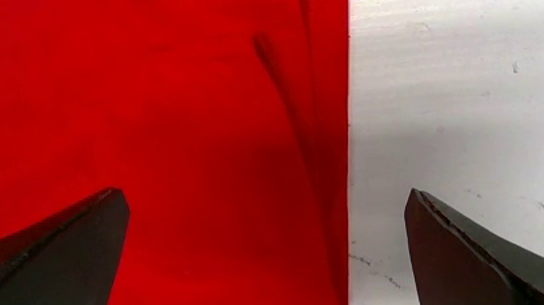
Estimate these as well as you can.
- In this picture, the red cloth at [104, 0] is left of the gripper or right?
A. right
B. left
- B.
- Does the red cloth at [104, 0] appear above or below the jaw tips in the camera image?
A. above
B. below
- A.
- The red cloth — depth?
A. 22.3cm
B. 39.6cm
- A.
